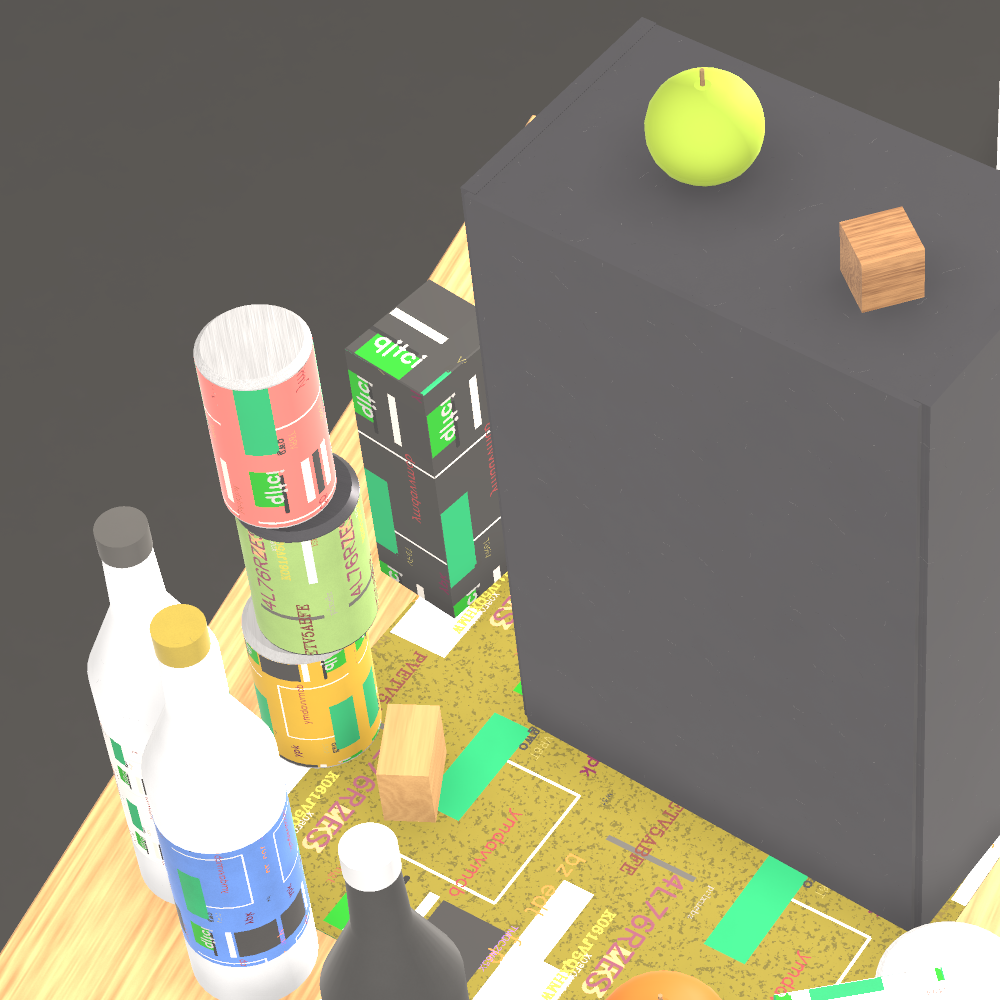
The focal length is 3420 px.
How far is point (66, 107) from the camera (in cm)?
391.6
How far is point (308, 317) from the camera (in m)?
3.654
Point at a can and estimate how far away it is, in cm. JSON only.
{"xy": [314, 574], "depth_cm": 197.0}
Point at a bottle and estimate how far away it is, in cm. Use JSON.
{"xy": [224, 825], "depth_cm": 186.9}
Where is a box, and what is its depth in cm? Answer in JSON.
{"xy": [429, 448], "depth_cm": 206.4}
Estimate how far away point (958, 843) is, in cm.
197.9
